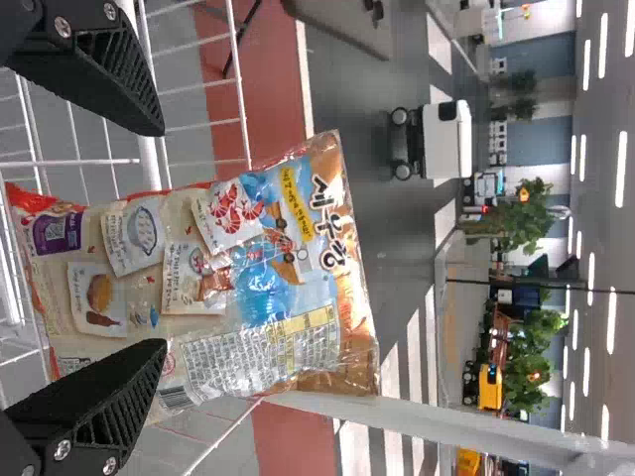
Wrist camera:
The surface at x=410, y=131 is farther from the camera than the surface at x=157, y=369 by 3.708m.
The estimated distance from the surface at x=140, y=200 to the surface at x=375, y=40 is 1.288m.
The range from the camera to the surface at x=333, y=373 is 0.248m.
